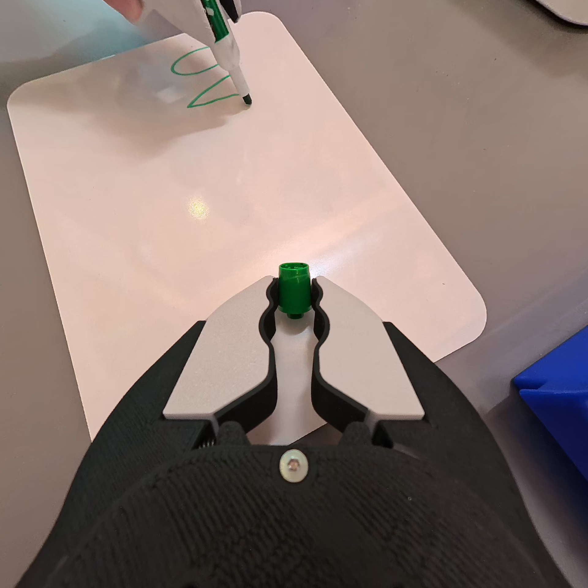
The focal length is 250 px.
Say the depth of the spot at (x=185, y=6). Use centimeters. Answer in a sentence. That's 13.4 centimetres.
What depth would a depth sensor at the camera report for the spot at (x=65, y=187)? Use centimeters. Answer in a sentence. It's roughly 17.1 centimetres from the lens.
Estimate the camera's range to the spot at (x=15, y=341). Use centimeters. Tell me briefly. Approximately 14.3 centimetres.
need distance the spot at (x=492, y=371) to the spot at (x=65, y=187)
Use centimeters. Tell me briefly. roughly 29.7 centimetres
